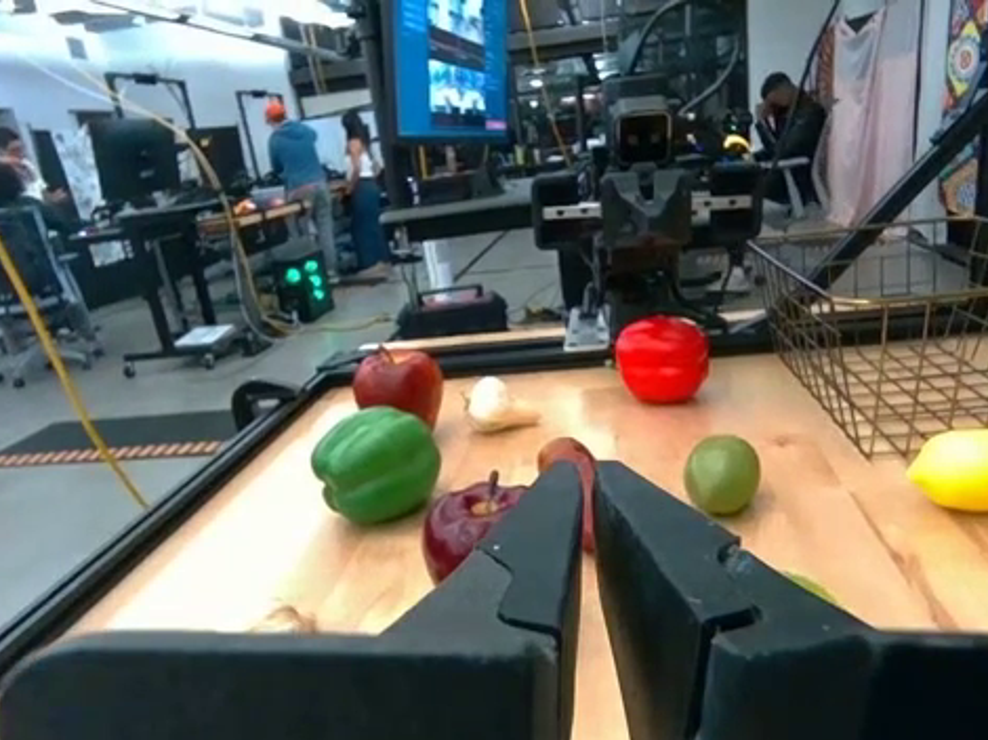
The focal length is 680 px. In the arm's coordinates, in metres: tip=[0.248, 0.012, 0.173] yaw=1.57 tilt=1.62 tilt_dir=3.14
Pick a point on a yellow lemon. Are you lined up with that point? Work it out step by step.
Yellow lemon: pixel (978, 465)
Where the gripper would land if lowered straight down: below the picture
Gap right in the picture ≈ 0.241 m
Gap up in the picture ≈ 0.271 m
Picture right, in the arm's axes = (cos(yaw), sin(yaw)) = (cos(1.57), sin(1.57)) = (0.001, 1.000)
Picture up, in the arm's axes = (-sin(yaw), cos(yaw)) = (-1.000, 0.001)
Move = gap right · picture right + gap up · picture up = 0.241 · (0.001, 1.000) + 0.271 · (-1.000, 0.001) = (-0.271, 0.241) m
Goal = tip + move = (0.248, 0.012) + (-0.271, 0.241) = (-0.023, 0.253) m
Distance to move = √((-0.271)² + 0.241²) = 0.363 m
Lined up (within 0.02 m)? 0.363 ≥ 0.02, so no
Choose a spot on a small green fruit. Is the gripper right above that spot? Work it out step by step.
Small green fruit: pixel (722, 474)
Where the gripper would land if lowered straight down: below the picture
Gap right in the picture ≈ 0.097 m
Gap up in the picture ≈ 0.304 m
Picture right, in the arm's axes = (cos(yaw), sin(yaw)) = (cos(1.57), sin(1.57)) = (0.001, 1.000)
Picture up, in the arm's axes = (-sin(yaw), cos(yaw)) = (-1.000, 0.001)
Move = gap right · picture right + gap up · picture up = 0.097 · (0.001, 1.000) + 0.304 · (-1.000, 0.001) = (-0.304, 0.097) m
Goal = tip + move = (0.248, 0.012) + (-0.304, 0.097) = (-0.056, 0.109) m
Distance to move = √((-0.304)² + 0.097²) = 0.319 m
Lined up (within 0.02 m)? 0.319 ≥ 0.02, so no
